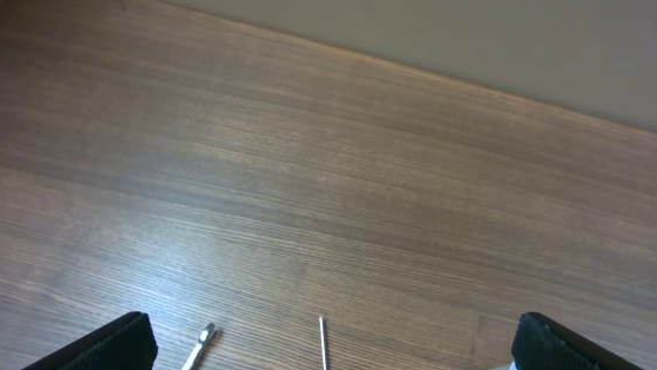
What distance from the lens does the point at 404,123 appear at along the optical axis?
0.44m

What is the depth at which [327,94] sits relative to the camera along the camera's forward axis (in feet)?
1.49

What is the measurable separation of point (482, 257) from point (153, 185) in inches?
13.10

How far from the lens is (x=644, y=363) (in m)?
0.33

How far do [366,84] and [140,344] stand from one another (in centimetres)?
41.9

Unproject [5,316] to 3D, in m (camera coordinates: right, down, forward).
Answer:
(-0.267, 0.109, 0.317)

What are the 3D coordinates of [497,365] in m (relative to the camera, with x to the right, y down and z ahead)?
(0.147, 0.157, 0.322)

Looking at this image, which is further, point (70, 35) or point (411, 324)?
point (70, 35)

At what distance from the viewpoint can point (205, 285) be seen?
34.0cm

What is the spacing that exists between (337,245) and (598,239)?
0.27 m

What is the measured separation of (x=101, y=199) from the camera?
0.37 m

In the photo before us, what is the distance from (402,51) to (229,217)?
0.29 metres

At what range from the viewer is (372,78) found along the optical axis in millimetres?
472

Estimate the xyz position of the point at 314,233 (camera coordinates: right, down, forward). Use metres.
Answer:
(-0.013, 0.047, 0.370)

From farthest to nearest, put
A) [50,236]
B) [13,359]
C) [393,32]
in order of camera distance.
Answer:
1. [393,32]
2. [50,236]
3. [13,359]

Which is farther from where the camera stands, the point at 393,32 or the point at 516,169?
the point at 393,32

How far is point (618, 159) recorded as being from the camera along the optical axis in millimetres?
438

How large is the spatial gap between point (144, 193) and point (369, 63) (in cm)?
30.2

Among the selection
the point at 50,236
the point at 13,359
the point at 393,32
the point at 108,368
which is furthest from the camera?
the point at 393,32

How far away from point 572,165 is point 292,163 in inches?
12.57

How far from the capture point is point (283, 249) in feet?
1.18

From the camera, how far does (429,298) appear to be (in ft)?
1.14

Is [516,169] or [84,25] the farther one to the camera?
[84,25]
